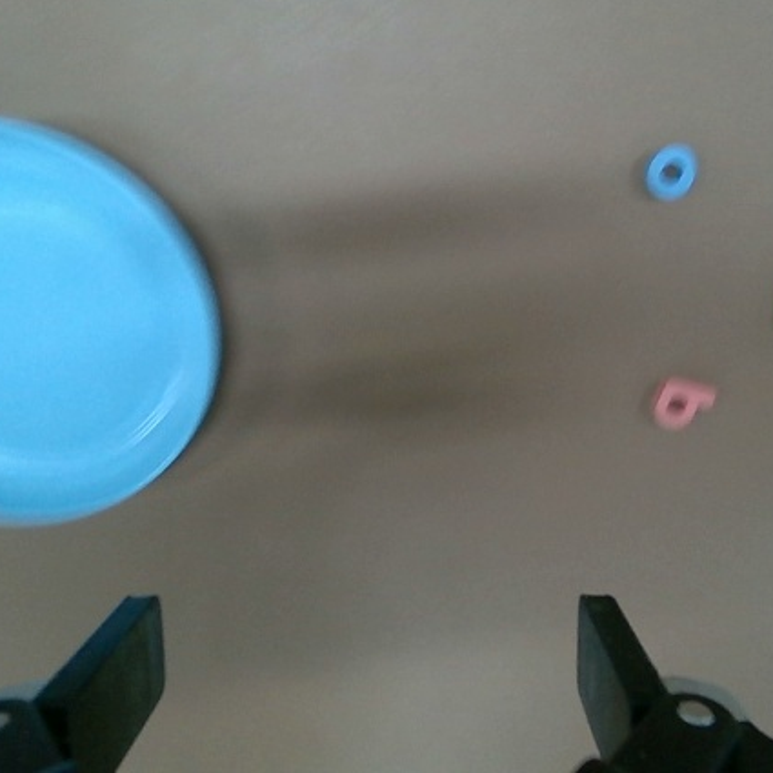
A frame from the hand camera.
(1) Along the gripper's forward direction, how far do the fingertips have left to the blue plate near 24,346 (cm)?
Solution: It's 19.4 cm.
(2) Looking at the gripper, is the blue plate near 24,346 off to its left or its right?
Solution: Left, that's it.
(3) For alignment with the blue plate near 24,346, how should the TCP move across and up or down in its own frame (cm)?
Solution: You'd move 18.8 cm left and 4.4 cm up.
